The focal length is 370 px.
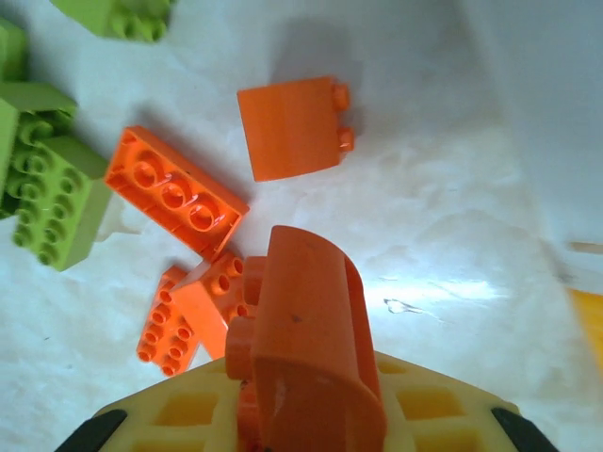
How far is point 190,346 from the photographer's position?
204 millimetres

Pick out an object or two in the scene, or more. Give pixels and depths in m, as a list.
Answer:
- orange-red brick (306, 338): 0.057 m

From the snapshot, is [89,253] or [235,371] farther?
[89,253]

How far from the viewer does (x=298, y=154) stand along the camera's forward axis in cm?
13.0

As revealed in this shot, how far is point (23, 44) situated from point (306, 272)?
7.32 inches

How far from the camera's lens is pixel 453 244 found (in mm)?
154

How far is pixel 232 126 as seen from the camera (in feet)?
0.526

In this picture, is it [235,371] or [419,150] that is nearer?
[235,371]

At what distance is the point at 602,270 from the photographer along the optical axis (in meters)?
0.106

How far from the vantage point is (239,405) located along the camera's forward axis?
64mm

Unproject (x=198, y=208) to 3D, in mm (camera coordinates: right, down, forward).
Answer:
(-47, -10, 170)

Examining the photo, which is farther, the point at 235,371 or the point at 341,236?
the point at 341,236

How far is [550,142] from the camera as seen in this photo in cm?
10.1

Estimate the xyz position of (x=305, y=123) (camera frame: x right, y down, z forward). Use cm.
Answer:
(0.1, -3.7, 12.8)

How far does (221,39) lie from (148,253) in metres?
0.115

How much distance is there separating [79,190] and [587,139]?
0.192 m

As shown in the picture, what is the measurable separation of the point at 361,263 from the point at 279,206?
0.045m

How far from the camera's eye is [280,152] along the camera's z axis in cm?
12.9
